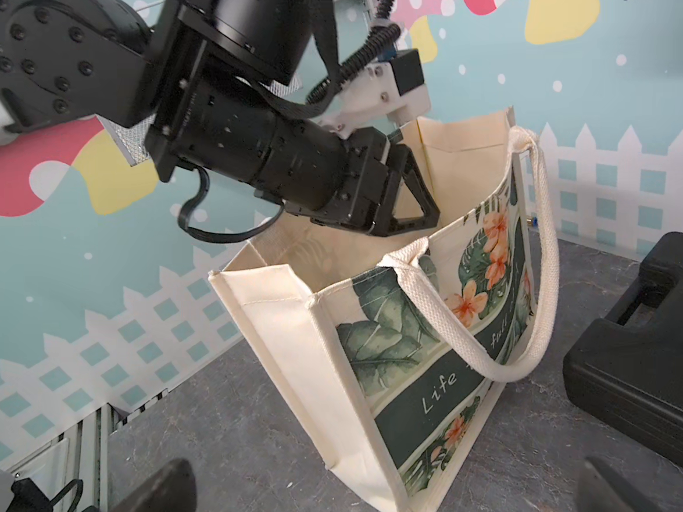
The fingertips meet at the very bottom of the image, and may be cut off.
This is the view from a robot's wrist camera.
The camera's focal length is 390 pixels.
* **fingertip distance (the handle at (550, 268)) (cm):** 29.8
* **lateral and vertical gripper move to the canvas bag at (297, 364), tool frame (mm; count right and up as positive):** (-74, -119)
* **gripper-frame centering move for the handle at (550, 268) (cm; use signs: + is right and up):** (14.4, -6.9)
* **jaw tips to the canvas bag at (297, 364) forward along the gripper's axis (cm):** 18.7
